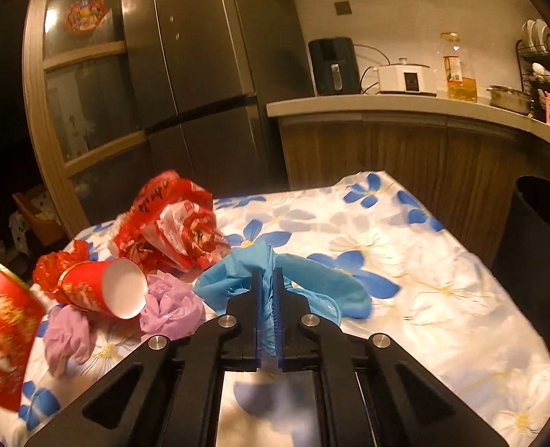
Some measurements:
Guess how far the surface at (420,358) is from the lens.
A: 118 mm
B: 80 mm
A: 118 mm
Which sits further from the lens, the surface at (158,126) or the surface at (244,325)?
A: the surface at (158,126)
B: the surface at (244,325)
A: the surface at (158,126)
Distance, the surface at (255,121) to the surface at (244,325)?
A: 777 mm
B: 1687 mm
A: 777 mm
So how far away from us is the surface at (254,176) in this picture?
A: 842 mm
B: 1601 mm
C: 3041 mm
A: 842 mm
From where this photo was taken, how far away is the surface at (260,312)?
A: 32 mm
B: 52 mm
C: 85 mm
C: 85 mm
